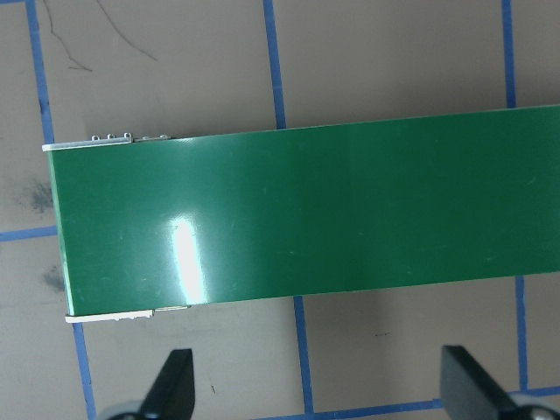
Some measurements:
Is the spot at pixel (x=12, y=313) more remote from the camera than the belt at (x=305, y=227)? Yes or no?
yes
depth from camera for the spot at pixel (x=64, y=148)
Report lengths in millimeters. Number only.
354
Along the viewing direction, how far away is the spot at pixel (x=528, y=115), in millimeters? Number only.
361
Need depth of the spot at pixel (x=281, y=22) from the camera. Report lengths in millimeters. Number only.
417
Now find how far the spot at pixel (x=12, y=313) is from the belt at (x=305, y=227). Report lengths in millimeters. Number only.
338
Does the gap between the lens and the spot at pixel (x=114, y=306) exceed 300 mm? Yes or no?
yes
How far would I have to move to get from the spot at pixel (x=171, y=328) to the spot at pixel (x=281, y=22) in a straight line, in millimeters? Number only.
346
